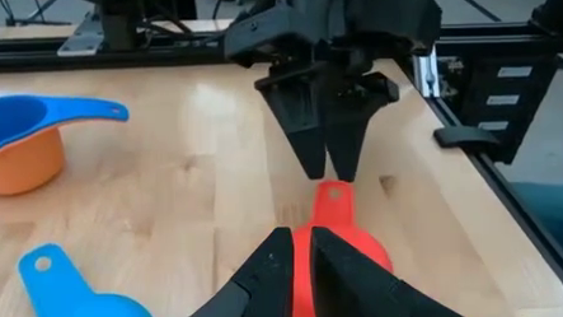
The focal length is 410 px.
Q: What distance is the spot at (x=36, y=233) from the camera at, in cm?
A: 29.9 centimeters.
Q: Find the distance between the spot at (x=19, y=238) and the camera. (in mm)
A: 294 millimeters.
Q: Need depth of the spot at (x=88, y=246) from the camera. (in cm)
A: 29.0 centimeters.
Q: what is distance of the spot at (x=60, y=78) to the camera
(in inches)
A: 20.0 inches.
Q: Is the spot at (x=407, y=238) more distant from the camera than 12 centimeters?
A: Yes.
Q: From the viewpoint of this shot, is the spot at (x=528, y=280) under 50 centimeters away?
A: Yes.
